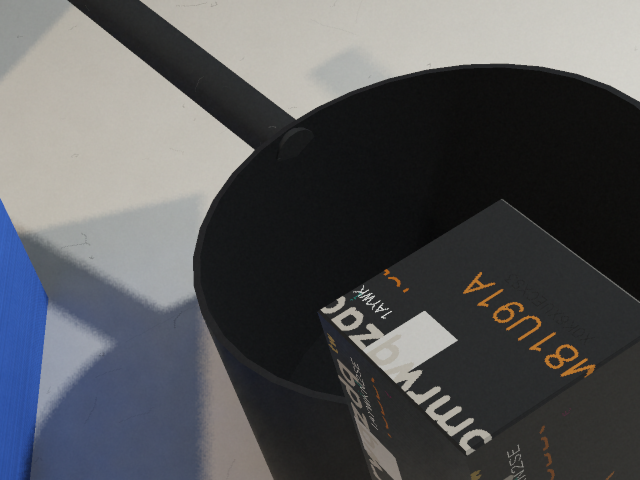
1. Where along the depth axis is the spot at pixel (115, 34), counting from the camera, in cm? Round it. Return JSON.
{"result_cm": 74}
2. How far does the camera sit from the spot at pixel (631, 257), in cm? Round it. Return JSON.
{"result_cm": 69}
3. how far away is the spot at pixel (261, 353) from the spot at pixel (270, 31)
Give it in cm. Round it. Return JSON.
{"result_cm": 32}
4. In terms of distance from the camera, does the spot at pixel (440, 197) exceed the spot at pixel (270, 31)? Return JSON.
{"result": false}
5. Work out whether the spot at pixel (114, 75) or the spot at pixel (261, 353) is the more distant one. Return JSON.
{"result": "spot at pixel (114, 75)"}
